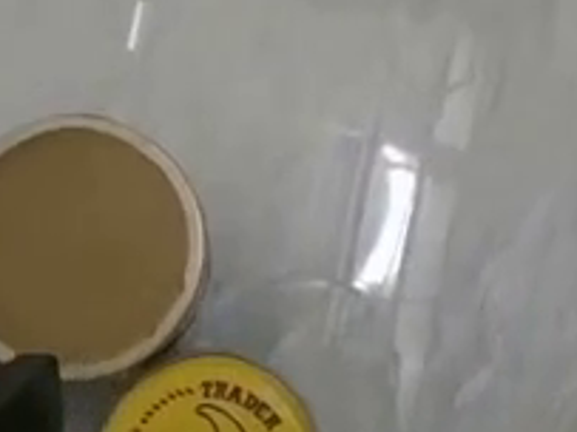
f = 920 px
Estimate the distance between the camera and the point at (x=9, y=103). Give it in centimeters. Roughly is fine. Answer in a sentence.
The depth at the point at (x=9, y=103) is 32 cm.
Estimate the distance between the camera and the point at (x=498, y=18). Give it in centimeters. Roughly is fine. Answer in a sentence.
The depth at the point at (x=498, y=18) is 33 cm.
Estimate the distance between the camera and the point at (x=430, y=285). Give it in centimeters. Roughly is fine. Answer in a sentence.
The depth at the point at (x=430, y=285) is 32 cm.
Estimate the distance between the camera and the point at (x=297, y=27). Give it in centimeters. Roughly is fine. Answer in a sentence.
The depth at the point at (x=297, y=27) is 33 cm.
